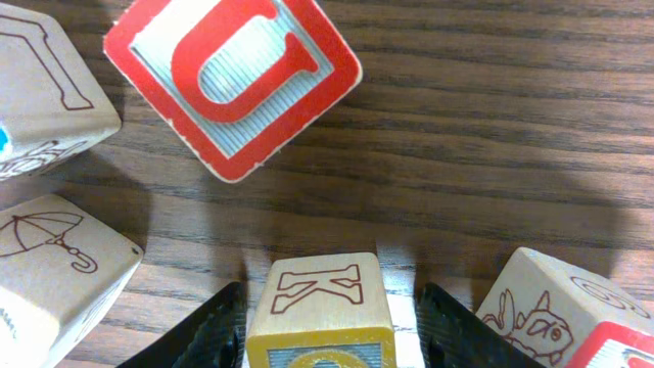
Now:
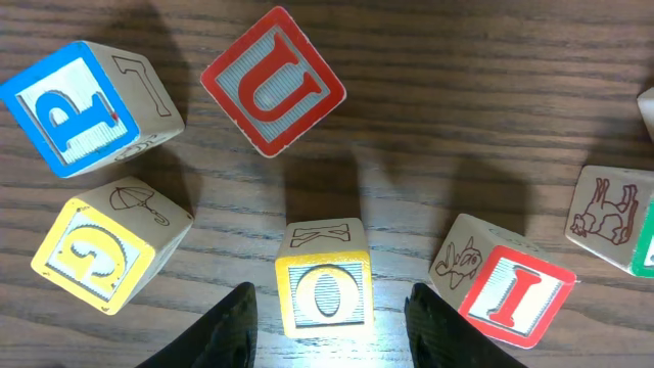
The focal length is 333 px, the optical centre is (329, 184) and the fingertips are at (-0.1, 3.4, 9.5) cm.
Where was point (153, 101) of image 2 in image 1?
[56, 86]
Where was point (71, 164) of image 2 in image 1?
out of view
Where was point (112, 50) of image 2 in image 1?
out of view
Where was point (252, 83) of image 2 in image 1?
[196, 54]
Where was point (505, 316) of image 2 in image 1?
out of view
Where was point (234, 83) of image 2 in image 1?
[164, 54]
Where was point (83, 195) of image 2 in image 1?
out of view
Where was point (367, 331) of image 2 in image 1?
out of view
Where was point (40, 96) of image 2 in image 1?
out of view
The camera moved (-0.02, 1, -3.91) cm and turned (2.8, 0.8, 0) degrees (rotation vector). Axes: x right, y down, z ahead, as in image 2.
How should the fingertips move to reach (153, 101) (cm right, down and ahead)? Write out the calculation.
Match in image 1: (56, 86)
Lens distortion: small
With the camera's turn undone = (56, 86) rotated by (-2.8, -0.8, 0) degrees = (52, 102)
Shift in x = 52 - 153 = -101 px
Pixels from centre = 52 - 329 = -277 px
Depth = (focal length * move right - pixels from centre * move ahead) / shift = (333 * (-0.02) - (-277) * (-3.91)) / (-101) = (-6.66 - 1083.07) / (-101) = -1089.73 / (-101) = 10.8 cm
Right of the camera = (x - centre x) * depth / focal length = (153 - 329) * 10.8 / 333 = -5.7 cm
Down from the camera = (y - centre y) * depth / focal length = (101 - 184) * 10.8 / 333 = -2.7 cm
Offset = (right, down, depth) - fingertips = (-5.7, -2.7, 10.8) - (-0.1, 3.4, 9.5) = (-5.6, -6.1, 1.3) cm
Between the fingers? no
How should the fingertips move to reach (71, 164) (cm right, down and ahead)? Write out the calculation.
Match in image 1: out of view, so can't triangulate
Depth: about 9.5 cm
Right of the camera = (x - centre x) * depth / focal length = (71 - 329) * 9.5 / 333 = -7.4 cm
Down from the camera = (y - centre y) * depth / focal length = (164 - 184) * 9.5 / 333 = -0.6 cm
Offset = (right, down, depth) - fingertips = (-7.4, -0.6, 9.5) - (-0.1, 3.4, 9.5) = (-7.3, -4.0, 0.0) cm
Between the fingers? no
